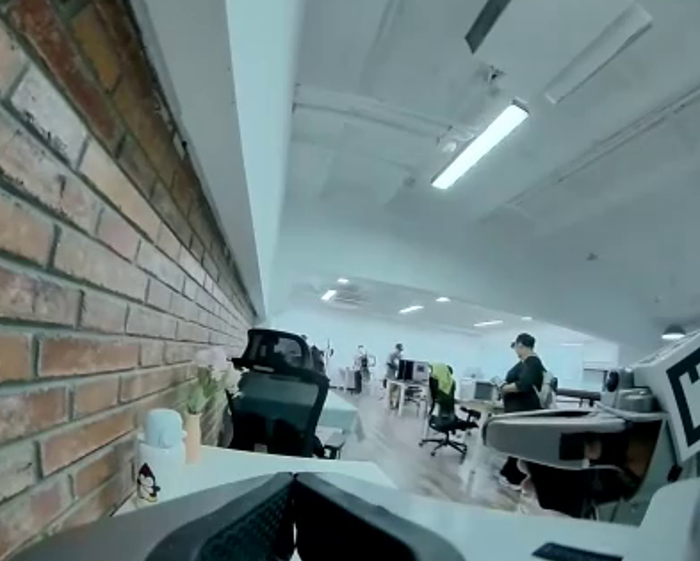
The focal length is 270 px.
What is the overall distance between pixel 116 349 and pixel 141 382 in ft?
0.380

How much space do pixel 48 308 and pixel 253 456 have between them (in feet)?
2.057

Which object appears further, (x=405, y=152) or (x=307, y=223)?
(x=307, y=223)

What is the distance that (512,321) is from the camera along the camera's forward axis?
4846mm

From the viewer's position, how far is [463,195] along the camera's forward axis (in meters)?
3.270

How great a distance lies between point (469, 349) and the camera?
481.2 centimetres

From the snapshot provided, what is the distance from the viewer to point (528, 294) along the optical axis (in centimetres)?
407.6

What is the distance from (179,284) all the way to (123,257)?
0.252 meters

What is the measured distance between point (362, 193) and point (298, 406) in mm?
2877

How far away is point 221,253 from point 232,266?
0.239m

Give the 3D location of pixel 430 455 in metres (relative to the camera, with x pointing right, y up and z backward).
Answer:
(1.088, -2.077, -2.900)

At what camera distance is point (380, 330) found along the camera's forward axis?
4628 millimetres

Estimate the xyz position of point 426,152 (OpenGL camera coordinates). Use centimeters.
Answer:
(71.4, 117.3, -248.3)

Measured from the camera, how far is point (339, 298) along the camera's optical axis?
4.537m

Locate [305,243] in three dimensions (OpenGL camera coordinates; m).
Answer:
(-0.532, 0.467, -3.321)

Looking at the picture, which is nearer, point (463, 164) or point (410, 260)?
point (463, 164)

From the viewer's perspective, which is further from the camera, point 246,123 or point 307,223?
point 307,223

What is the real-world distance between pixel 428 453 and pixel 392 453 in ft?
1.704

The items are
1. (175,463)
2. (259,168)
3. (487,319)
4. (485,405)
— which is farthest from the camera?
(487,319)

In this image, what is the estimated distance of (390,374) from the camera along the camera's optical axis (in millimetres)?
4538

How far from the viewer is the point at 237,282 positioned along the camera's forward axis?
1.367 m

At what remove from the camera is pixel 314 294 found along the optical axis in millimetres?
4482

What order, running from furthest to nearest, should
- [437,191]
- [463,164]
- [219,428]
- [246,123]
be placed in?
[437,191] → [463,164] → [219,428] → [246,123]
